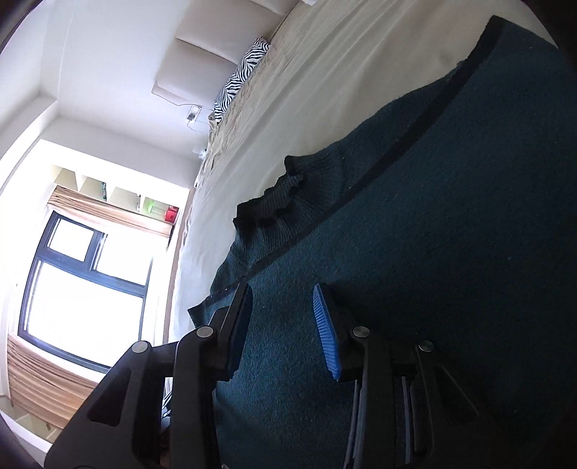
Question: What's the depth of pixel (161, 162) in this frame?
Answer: Depth: 73.7 inches.

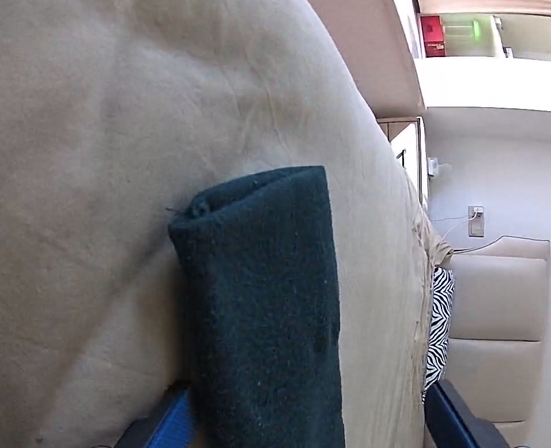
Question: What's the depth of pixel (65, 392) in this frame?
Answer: Depth: 2.8 inches.

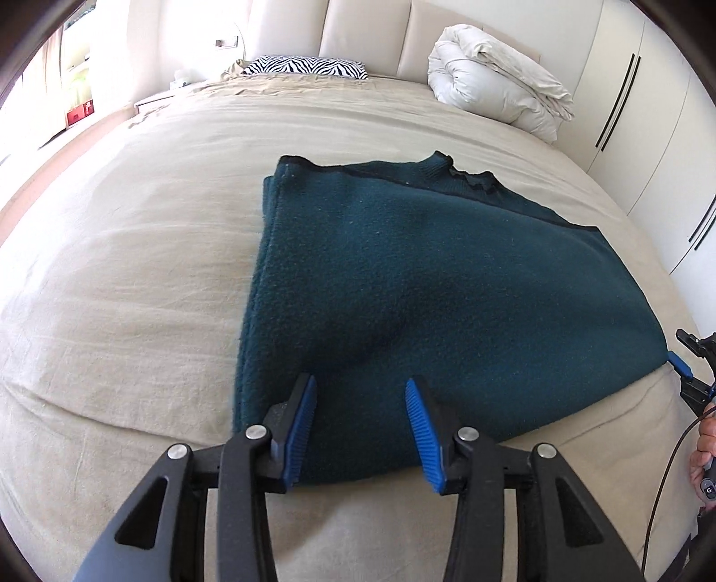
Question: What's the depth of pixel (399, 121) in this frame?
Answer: Depth: 18.0 inches.

